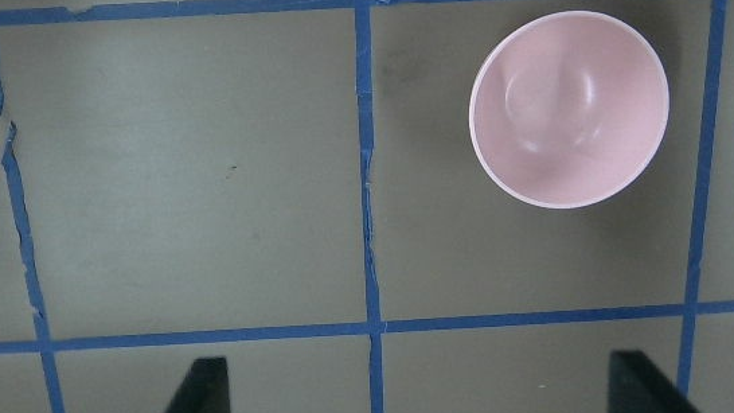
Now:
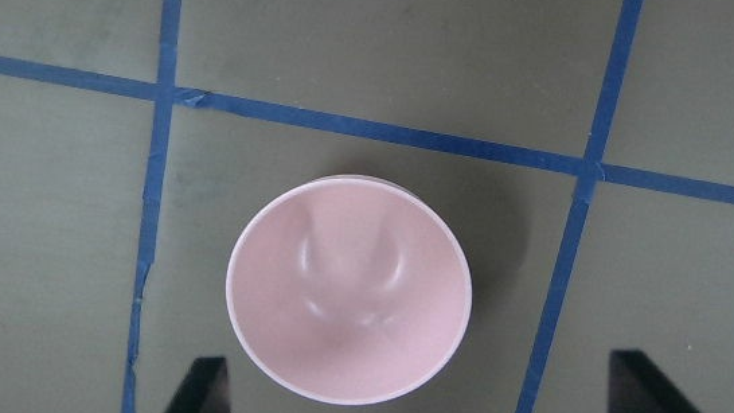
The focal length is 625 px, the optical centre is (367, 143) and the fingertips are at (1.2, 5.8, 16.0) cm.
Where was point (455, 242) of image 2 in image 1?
[646, 44]
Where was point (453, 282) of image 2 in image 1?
[647, 82]
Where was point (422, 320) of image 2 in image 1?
[618, 132]
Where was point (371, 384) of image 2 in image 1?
[591, 189]
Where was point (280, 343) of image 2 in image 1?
[510, 175]
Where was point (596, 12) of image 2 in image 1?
out of view
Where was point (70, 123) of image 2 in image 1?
[284, 43]
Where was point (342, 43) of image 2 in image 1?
out of view
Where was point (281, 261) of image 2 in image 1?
[497, 110]
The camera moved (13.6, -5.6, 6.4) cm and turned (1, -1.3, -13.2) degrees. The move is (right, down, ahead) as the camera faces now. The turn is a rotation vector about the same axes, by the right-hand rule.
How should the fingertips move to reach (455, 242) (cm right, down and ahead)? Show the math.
Match in image 1: (646, 44)
Lens distortion: small
Corrected for the turn = (646, 44) rotated by (-1, 1.3, 13.2) degrees = (677, 123)
Parallax in x = 677 − 455 = 222 px
Pixels from centre = 677 − 367 = 310 px
Depth = (focal length × move right − pixels from centre × move ahead) ÷ parallax = (625 × 13.6 − 310 × 6.4) ÷ 222 = (8500 − 1984) ÷ 222 = 6516 ÷ 222 = 29.4 cm
Right of the camera = (x − centre x) × depth ÷ focal length = (455 − 367) × 29.4 ÷ 625 = 4.1 cm
Down from the camera = (y − centre y) × depth ÷ focal length = (242 − 143) × 29.4 ÷ 625 = 4.7 cm
From the fingertips = (right, down, depth) − fingertips = (4.1, 4.7, 29.4) − (1.2, 5.8, 16.0) = (2.9, -1.1, 13.4) cm
Between the fingers? no
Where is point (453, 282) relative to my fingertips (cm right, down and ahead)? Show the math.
Match in image 1: (647, 82)
Lens distortion: small
Corrected for the turn = (647, 82) rotated by (-1, 1.3, 13.2) degrees = (669, 160)
Parallax in x = 669 − 453 = 216 px
Pixels from centre = 669 − 367 = 302 px
Depth = (focal length × move right − pixels from centre × move ahead) ÷ parallax = (625 × 13.6 − 302 × 6.4) ÷ 216 = (8500 − 1932.8) ÷ 216 = 6567.2 ÷ 216 = 30.4 cm
Right of the camera = (x − centre x) × depth ÷ focal length = (453 − 367) × 30.4 ÷ 625 = 4.2 cm
Down from the camera = (y − centre y) × depth ÷ focal length = (282 − 143) × 30.4 ÷ 625 = 6.8 cm
From the fingertips = (right, down, depth) − fingertips = (4.2, 6.8, 30.4) − (1.2, 5.8, 16.0) = (3.0, 1.0, 14.4) cm
Between the fingers? no
